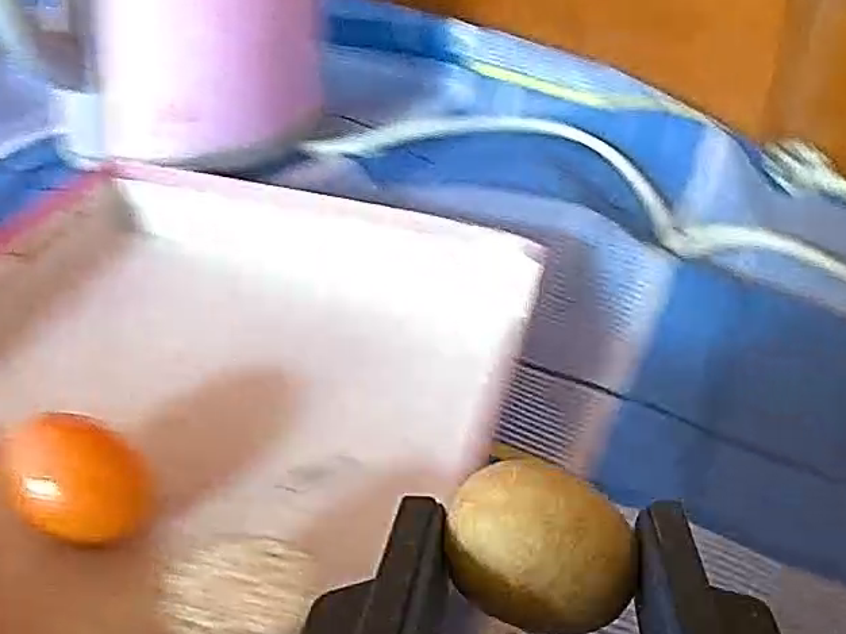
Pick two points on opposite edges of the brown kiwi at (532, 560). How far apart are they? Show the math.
Physical span ≈ 2.3 cm
Edges: (503, 620), (575, 477)
Apparent span = √((575 - 503)² + (620 - 477)²) = 160 px
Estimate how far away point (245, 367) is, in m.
0.261
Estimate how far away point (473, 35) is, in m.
0.501
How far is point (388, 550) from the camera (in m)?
0.102
